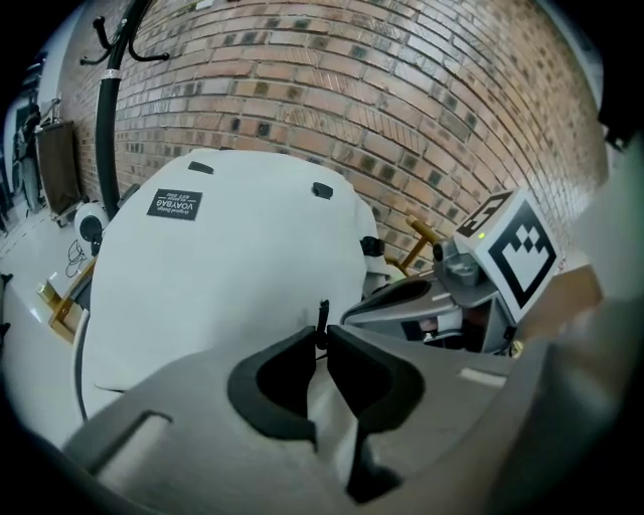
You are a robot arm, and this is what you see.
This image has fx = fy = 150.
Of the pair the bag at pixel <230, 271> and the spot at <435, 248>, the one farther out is the spot at <435, 248>.
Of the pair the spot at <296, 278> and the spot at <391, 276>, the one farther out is the spot at <391, 276>.
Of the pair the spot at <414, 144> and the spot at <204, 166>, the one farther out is the spot at <414, 144>.
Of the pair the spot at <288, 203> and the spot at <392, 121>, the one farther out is the spot at <392, 121>.
